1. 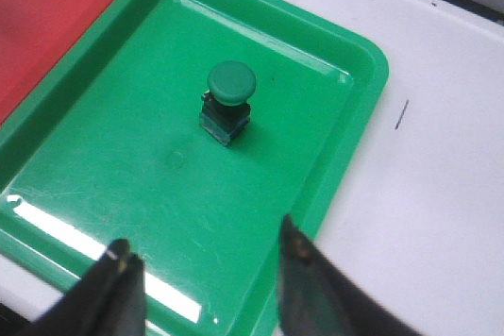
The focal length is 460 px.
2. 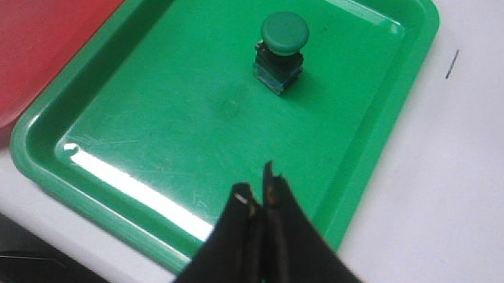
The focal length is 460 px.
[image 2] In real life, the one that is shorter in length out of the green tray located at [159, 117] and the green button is the green button.
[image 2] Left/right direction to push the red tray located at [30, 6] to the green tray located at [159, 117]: right.
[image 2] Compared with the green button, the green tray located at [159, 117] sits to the left in the photo.
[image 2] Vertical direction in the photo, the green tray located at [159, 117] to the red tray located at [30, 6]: up.
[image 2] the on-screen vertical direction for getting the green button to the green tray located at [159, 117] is down
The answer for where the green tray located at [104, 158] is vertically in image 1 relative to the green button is down.
